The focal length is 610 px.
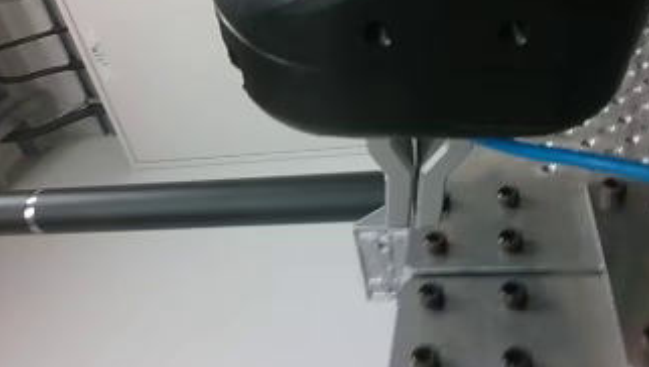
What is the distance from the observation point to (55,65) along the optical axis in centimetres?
194.7

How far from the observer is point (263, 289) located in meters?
1.309

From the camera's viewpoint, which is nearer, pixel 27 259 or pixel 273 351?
pixel 273 351

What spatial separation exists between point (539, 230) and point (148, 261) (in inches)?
52.57

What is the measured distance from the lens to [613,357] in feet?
0.629

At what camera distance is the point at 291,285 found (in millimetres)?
1297

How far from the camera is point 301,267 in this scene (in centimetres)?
134.2

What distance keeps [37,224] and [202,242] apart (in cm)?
109.5

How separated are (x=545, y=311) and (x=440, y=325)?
0.037 metres

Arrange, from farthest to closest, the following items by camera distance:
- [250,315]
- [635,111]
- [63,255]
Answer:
[63,255] → [250,315] → [635,111]

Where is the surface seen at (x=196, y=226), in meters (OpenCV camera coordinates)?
(-0.080, 0.027, 0.392)

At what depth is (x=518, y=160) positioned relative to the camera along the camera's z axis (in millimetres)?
293

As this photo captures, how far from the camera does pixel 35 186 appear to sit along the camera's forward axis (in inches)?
73.56

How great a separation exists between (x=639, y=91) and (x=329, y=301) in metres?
0.964

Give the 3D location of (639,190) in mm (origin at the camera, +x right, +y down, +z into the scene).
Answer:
(133, 3, 250)

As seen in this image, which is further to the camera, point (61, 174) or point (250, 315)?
point (61, 174)

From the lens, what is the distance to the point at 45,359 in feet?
4.183
